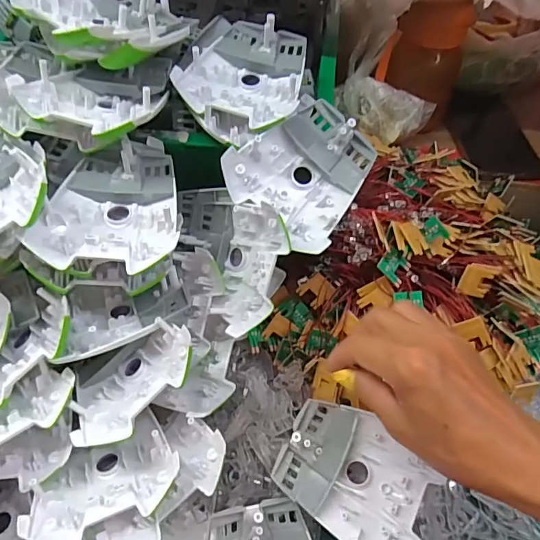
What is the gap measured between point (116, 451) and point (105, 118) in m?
0.249

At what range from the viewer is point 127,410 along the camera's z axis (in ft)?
1.015

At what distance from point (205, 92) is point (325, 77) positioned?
0.460 feet

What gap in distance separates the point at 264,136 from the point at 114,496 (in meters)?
0.285

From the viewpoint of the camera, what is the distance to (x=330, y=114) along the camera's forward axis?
14.24 inches

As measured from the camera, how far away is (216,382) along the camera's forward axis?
0.356 meters

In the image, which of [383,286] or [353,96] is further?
[353,96]

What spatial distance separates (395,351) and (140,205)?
0.213 meters

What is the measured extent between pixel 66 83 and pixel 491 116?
493 mm

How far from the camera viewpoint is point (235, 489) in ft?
1.142

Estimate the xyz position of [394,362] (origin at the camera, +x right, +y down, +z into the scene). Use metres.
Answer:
(0.071, 0.052, 0.252)

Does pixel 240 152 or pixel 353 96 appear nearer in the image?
pixel 240 152

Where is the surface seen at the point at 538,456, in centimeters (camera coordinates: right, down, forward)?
(13.8, 9.5, 22.8)

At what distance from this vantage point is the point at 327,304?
0.375m

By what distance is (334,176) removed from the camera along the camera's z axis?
14.12 inches

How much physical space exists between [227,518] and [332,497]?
0.077 meters

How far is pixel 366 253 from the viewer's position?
35.3cm

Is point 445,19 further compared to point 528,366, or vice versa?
point 445,19

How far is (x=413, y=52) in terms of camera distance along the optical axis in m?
0.464

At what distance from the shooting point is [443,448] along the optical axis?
0.238 m

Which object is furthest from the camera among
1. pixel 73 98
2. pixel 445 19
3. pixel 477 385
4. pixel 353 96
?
pixel 353 96

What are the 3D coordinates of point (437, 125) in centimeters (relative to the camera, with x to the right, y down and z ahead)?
(19.5, -16.8, 51.6)

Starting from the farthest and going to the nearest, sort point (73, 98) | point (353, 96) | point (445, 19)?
point (353, 96) → point (445, 19) → point (73, 98)
